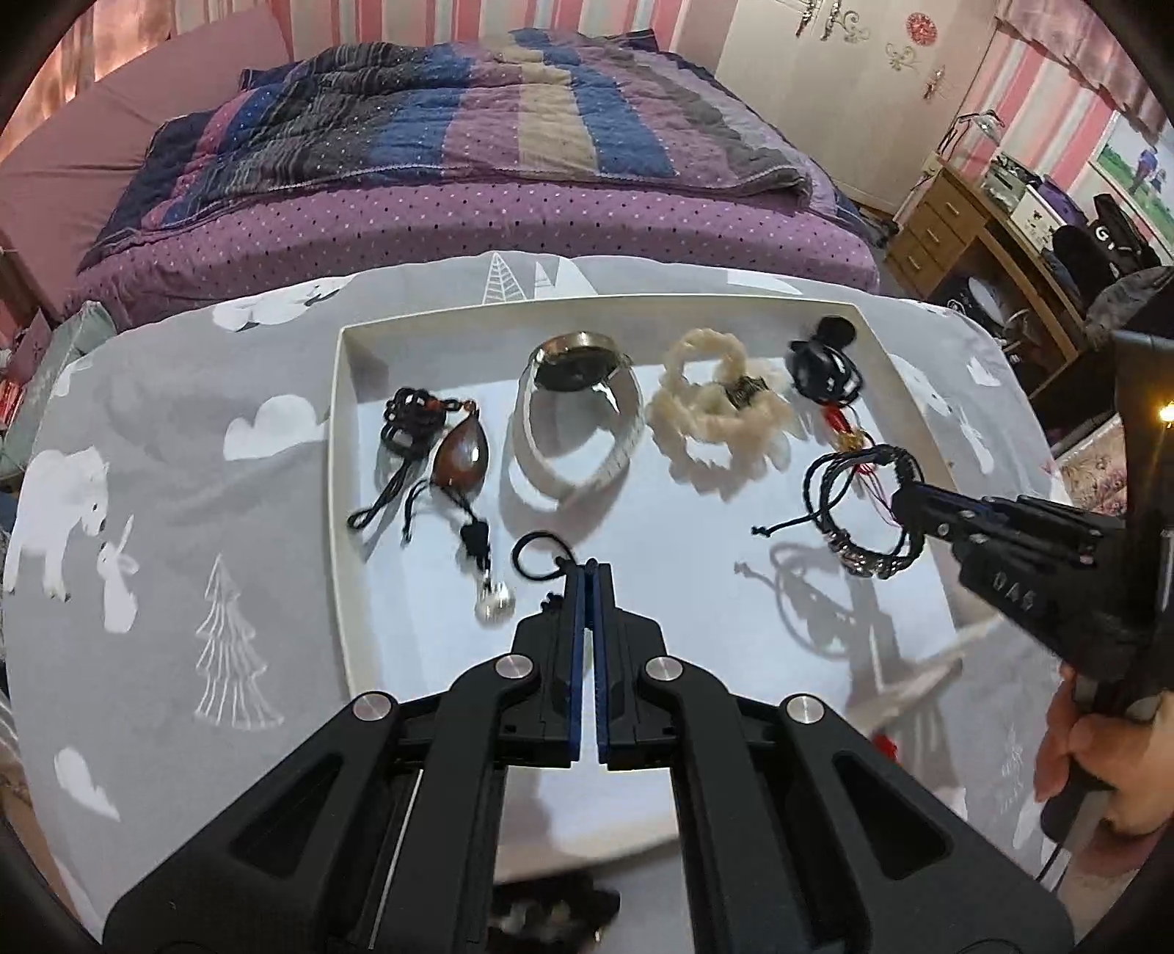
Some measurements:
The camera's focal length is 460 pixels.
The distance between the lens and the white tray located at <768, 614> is 19.4 centimeters.
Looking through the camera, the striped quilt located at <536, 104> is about 89.5 centimeters away.
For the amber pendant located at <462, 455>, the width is 2.1 centimeters.
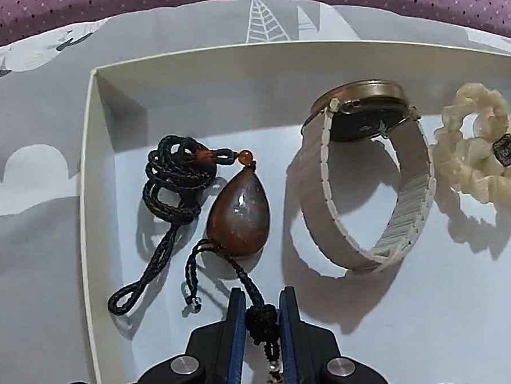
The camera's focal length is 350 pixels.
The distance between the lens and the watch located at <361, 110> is 12.9 centimeters.
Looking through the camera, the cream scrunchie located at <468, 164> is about 14.9 centimeters away.
